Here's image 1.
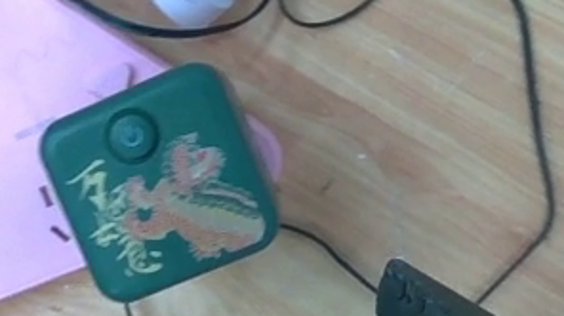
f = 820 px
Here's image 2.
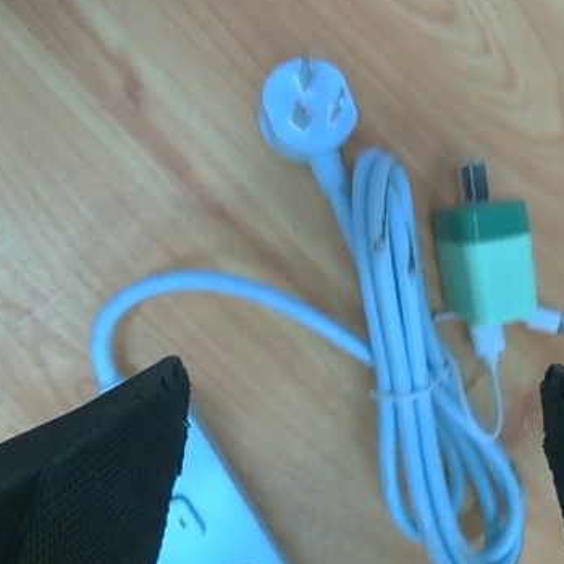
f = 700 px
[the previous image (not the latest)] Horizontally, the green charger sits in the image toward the left.
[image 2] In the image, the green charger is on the right.
